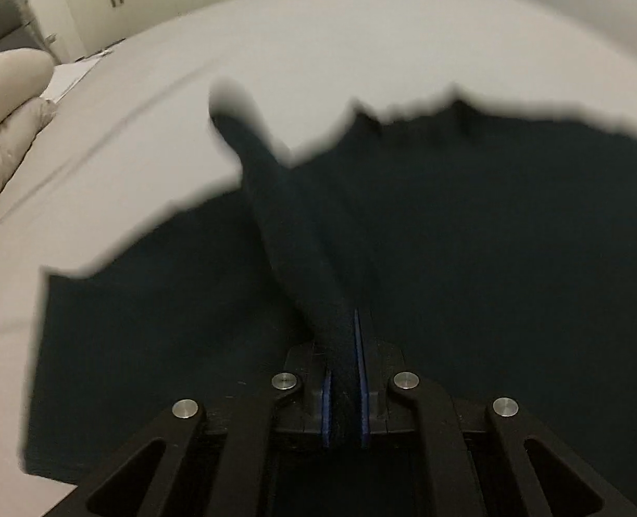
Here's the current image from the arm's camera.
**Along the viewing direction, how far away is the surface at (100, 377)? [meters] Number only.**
0.175

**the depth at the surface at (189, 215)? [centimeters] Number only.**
23.5

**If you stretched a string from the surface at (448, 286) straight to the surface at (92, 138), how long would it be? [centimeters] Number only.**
51.7

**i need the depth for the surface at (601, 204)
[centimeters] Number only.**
16.9

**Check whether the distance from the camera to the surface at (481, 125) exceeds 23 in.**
nope

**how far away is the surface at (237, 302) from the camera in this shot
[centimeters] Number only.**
18.8

